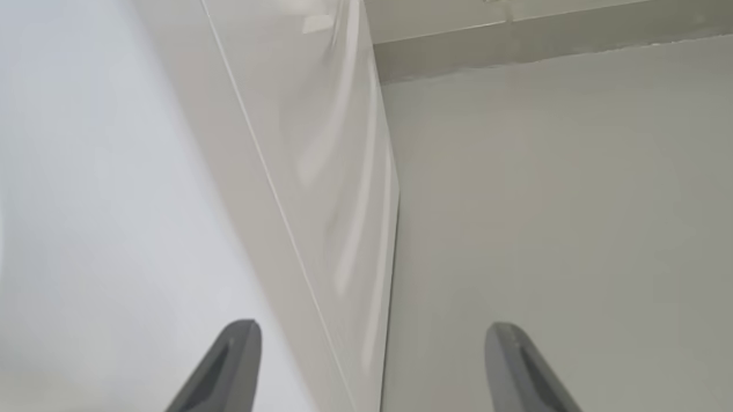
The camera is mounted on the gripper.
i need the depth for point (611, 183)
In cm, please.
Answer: 63.6
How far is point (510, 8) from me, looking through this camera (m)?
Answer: 0.876
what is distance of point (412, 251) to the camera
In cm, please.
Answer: 61.6
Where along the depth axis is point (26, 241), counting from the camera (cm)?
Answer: 23.8
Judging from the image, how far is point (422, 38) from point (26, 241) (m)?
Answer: 0.719
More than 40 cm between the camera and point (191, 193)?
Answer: No
